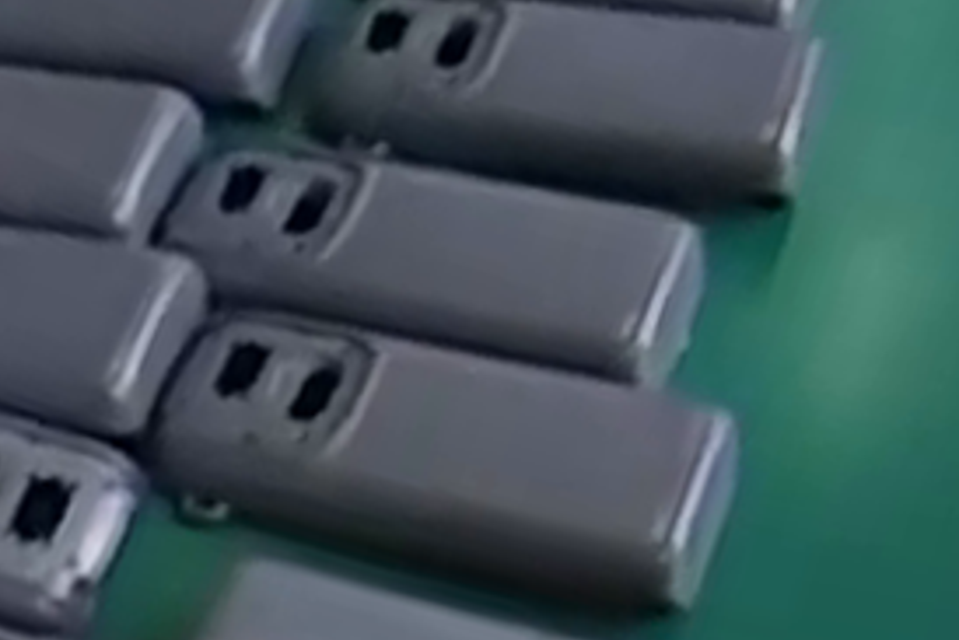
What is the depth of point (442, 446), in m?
0.48
